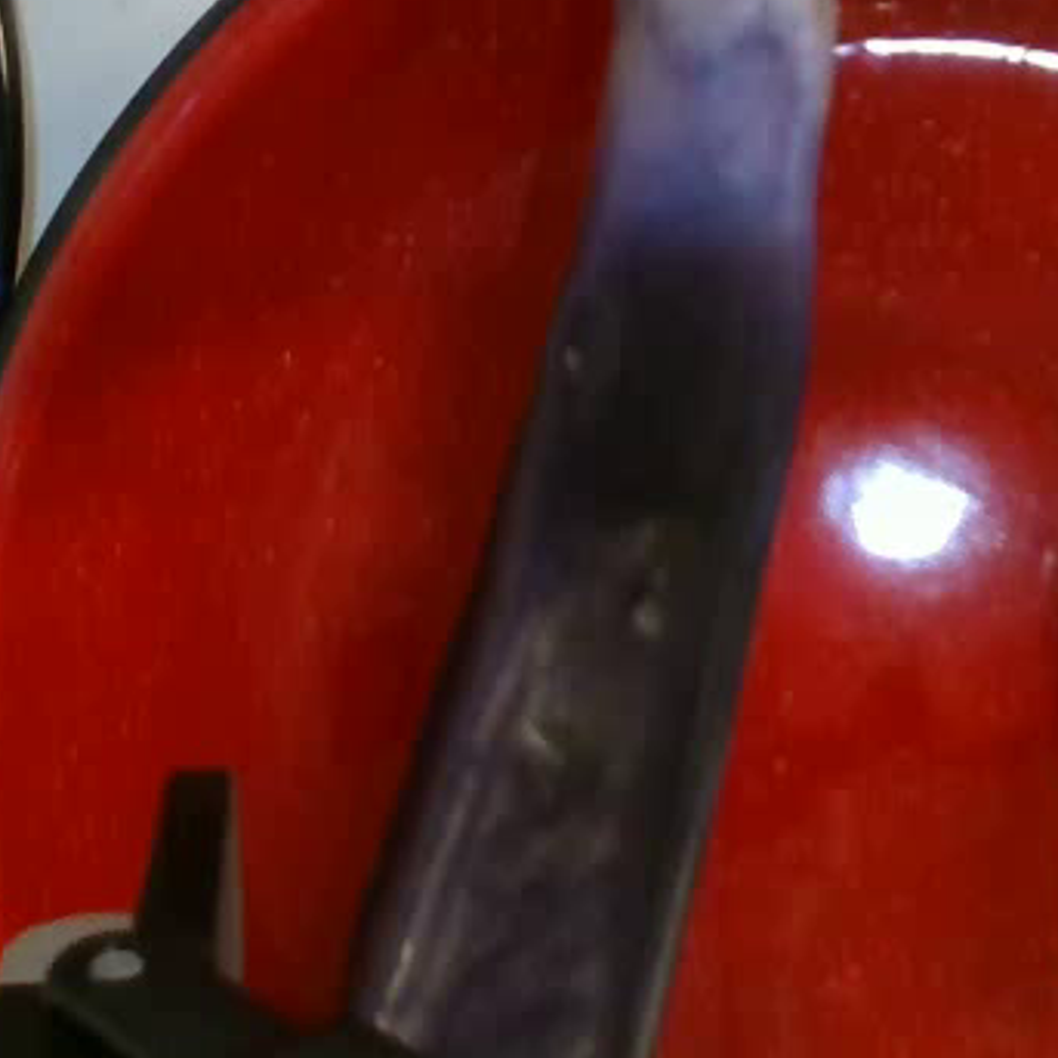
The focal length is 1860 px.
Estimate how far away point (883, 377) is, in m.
0.250
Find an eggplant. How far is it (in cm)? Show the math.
Location: (529, 902)
Edges: (532, 407), (785, 475)
Apparent size = √((785 − 532)² + (475 − 407)²) = 262 px
Real size ≈ 3.1 cm
Depth = focal length × real size ÷ apparent size = 1860 × 3.1 ÷ 262 = 22.0 cm
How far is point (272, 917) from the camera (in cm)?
26.2
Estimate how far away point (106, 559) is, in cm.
25.3
